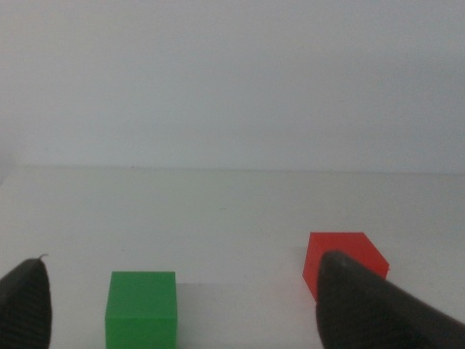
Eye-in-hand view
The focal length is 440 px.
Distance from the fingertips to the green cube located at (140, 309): 20 centimetres.
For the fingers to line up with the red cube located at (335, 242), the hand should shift 14 centimetres right.
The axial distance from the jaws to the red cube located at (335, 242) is 24 centimetres.
